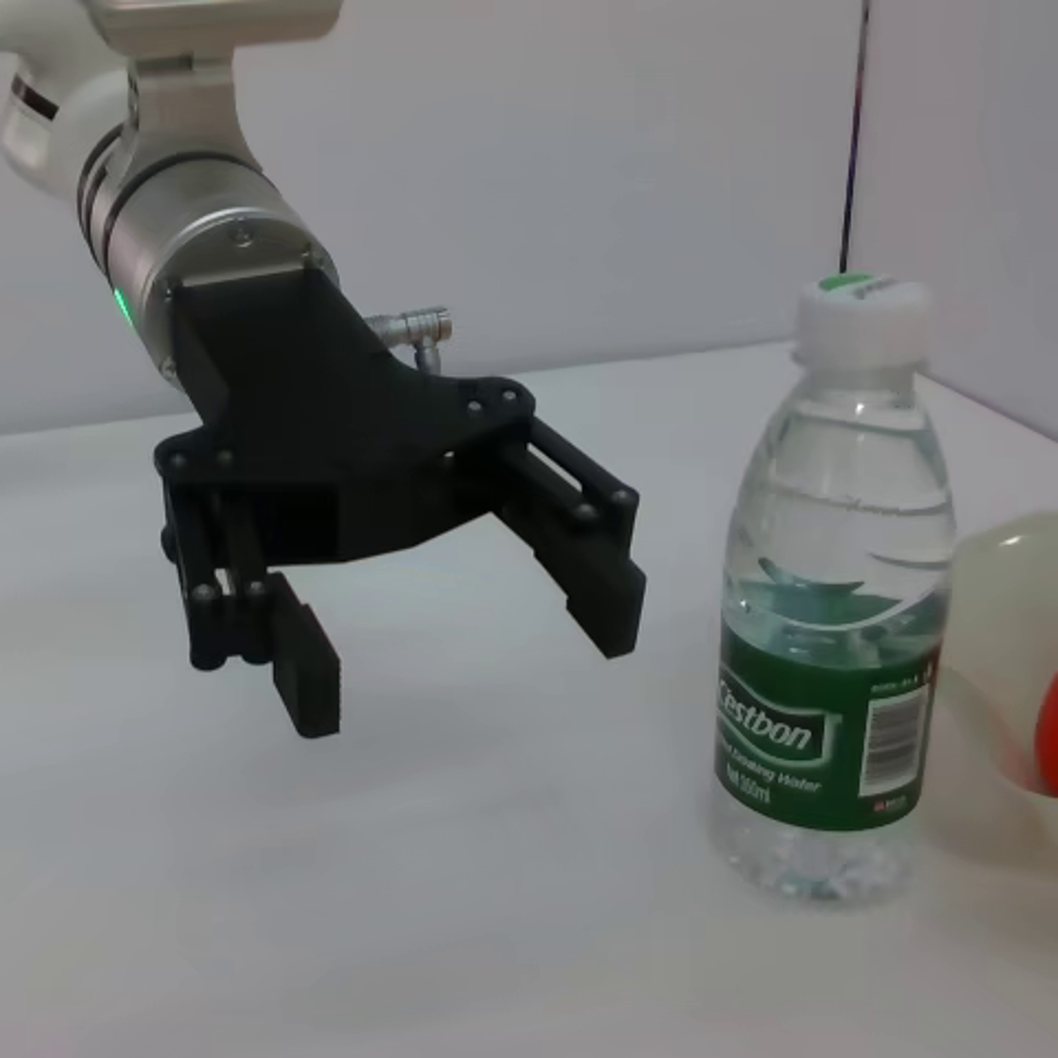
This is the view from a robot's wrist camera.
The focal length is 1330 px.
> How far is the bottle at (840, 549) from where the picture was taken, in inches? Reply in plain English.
The bottle at (840, 549) has a depth from the camera of 13.8 in.
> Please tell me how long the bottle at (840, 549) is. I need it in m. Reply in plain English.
Tip to tip, the bottle at (840, 549) measures about 0.180 m.
